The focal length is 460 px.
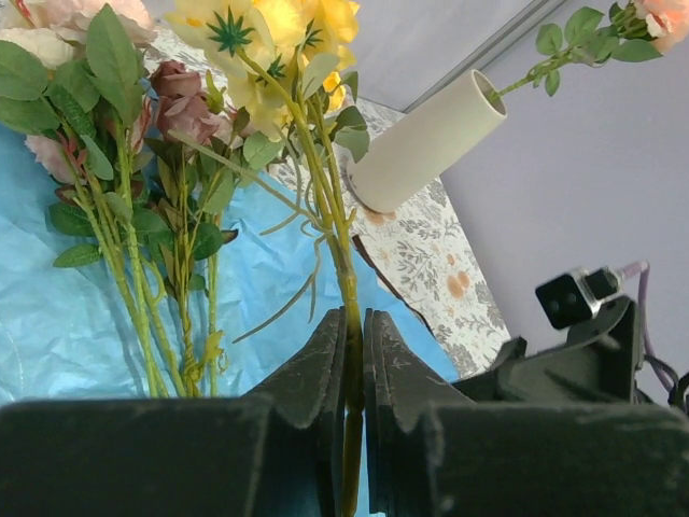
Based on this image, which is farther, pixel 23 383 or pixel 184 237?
pixel 184 237

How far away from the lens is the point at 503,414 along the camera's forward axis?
3.2cm

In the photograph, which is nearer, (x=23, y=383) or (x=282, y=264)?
(x=23, y=383)

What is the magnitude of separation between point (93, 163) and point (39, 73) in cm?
6.6

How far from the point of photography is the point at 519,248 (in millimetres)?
791

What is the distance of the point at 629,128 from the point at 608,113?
0.040 meters

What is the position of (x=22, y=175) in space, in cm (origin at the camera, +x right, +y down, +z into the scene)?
(-24.4, -6.3, 36.1)

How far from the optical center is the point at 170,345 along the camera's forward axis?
36.2 cm

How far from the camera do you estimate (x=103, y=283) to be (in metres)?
0.365

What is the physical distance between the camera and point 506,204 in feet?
2.644

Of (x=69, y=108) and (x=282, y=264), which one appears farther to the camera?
(x=282, y=264)

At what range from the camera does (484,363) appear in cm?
68.3

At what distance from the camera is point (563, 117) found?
737 millimetres

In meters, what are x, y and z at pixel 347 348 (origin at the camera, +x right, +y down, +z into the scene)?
(0.001, 0.021, 0.110)

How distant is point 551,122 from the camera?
0.749 m

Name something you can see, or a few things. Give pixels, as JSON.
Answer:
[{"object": "thin green stem", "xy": [349, 290]}]

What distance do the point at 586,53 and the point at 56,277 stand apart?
57.8cm

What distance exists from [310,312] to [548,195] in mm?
494
